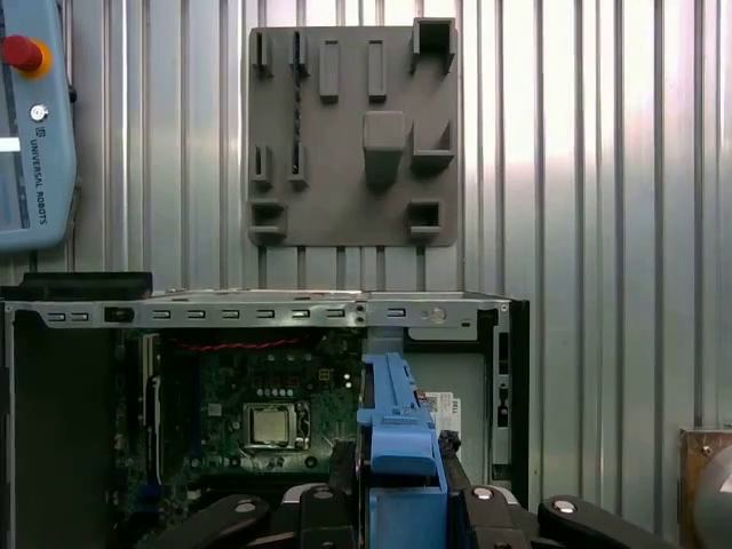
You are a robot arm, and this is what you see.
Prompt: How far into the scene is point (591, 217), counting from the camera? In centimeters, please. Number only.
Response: 44.9

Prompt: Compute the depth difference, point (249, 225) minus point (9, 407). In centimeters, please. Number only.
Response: 12.3

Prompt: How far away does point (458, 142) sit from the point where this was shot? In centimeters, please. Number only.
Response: 43.3

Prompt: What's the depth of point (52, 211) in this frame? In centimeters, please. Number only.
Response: 42.0

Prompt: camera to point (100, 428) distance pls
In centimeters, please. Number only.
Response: 41.8

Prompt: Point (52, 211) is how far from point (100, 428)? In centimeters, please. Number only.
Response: 20.8

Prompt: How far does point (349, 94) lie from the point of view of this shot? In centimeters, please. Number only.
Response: 44.2

